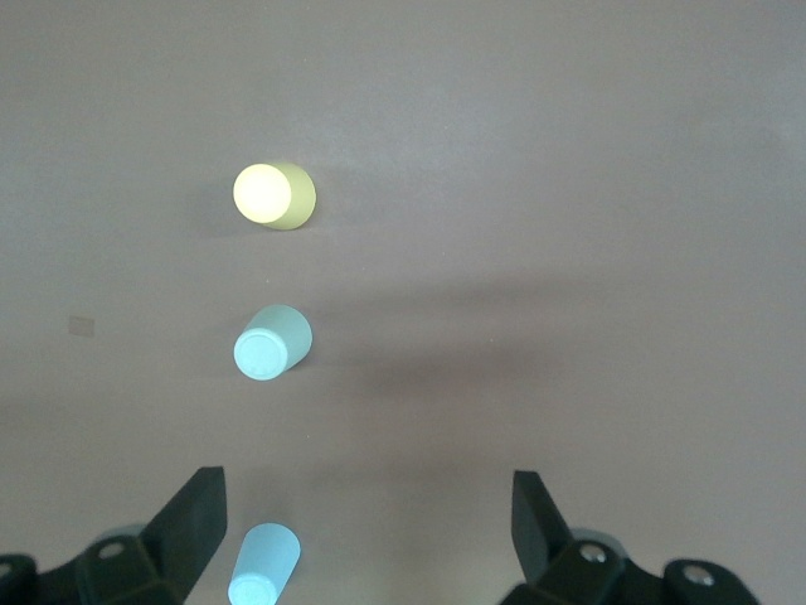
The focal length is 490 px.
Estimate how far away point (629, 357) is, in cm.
58.8
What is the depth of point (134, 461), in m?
0.617
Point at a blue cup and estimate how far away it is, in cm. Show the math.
Position in the image: (270, 548)
Edges: (238, 558), (288, 576)
Size in the image = sqrt((288 - 238)**2 + (576 - 558)**2) = 53 px
Actual size ~ 6.4 cm
Depth = focal length * actual size / size in the image = 490 * 6.4 / 53 = 59.2 cm
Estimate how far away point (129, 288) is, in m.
0.575
